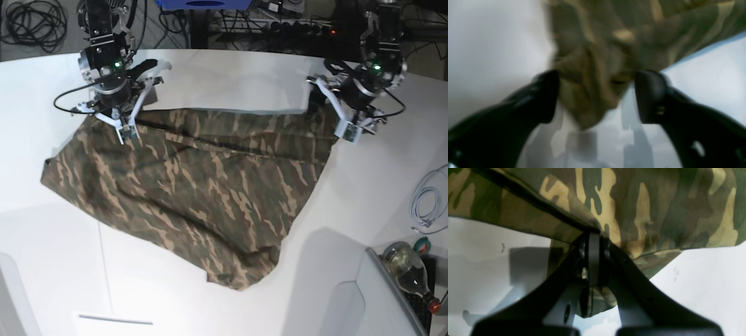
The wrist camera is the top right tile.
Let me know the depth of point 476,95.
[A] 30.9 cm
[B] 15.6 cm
[B] 15.6 cm
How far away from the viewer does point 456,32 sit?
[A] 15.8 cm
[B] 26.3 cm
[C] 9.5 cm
[A] 15.8 cm
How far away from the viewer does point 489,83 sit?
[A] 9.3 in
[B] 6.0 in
[B] 6.0 in
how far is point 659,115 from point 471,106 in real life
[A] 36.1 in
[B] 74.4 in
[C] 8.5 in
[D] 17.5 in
[C] 8.5 in
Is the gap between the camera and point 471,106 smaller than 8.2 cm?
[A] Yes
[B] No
[B] No
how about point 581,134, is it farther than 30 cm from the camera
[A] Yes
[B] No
[B] No
